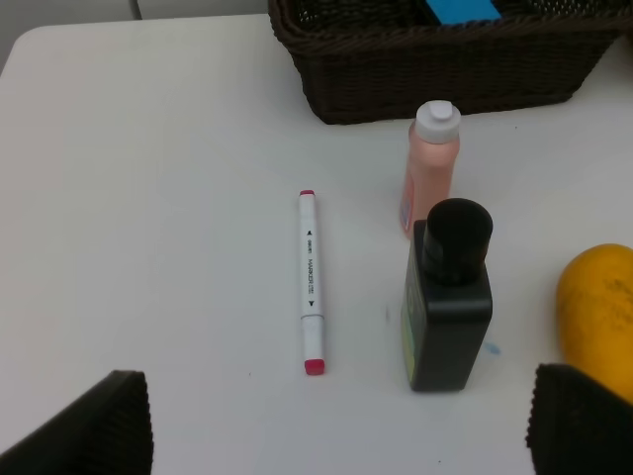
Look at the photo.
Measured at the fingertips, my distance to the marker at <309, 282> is 11 inches.
